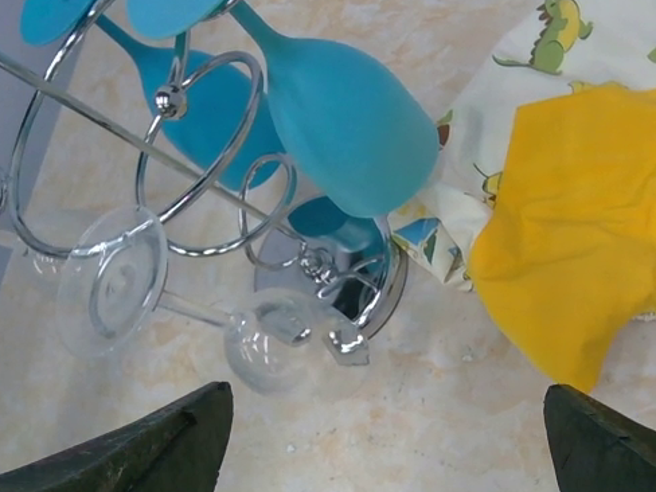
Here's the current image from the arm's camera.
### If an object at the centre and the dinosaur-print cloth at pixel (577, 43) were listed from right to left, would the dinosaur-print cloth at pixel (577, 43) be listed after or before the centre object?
Before.

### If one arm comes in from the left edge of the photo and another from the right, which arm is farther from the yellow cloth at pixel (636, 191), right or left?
Left.

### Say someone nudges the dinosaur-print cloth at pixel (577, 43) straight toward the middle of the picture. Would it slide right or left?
Left.

